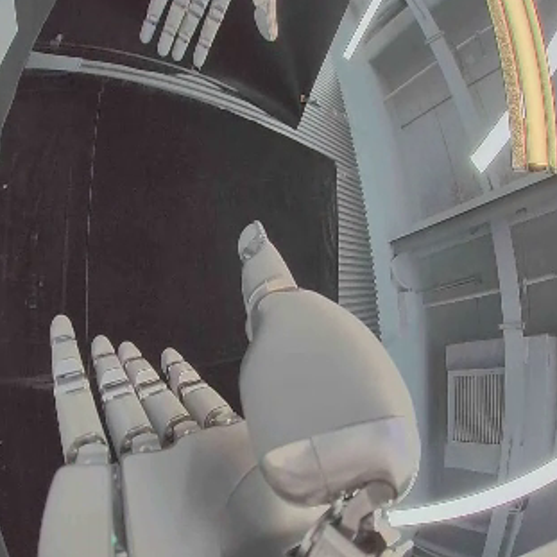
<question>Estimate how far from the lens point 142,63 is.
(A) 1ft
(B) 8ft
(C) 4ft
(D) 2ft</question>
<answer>D</answer>
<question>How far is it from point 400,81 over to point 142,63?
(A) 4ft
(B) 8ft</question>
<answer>B</answer>
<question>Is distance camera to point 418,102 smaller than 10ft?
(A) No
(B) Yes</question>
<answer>B</answer>
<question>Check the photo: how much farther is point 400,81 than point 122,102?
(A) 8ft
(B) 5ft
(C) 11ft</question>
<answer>B</answer>
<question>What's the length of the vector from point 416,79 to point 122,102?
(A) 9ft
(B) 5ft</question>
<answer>A</answer>
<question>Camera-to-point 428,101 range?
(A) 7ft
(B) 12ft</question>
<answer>A</answer>
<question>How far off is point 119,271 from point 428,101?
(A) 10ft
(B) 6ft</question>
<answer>A</answer>
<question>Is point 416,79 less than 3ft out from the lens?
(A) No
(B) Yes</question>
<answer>A</answer>
